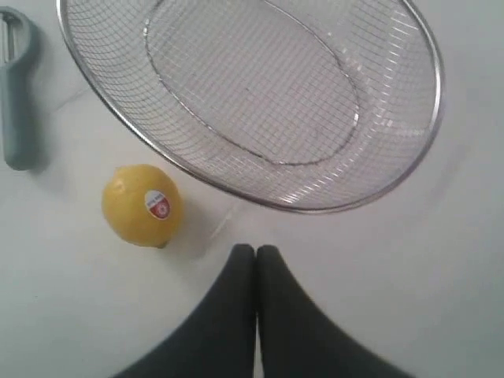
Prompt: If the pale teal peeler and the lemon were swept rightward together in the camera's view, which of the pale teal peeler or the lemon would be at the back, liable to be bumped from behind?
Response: The pale teal peeler

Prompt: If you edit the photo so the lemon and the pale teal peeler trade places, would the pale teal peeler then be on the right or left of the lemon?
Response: Right

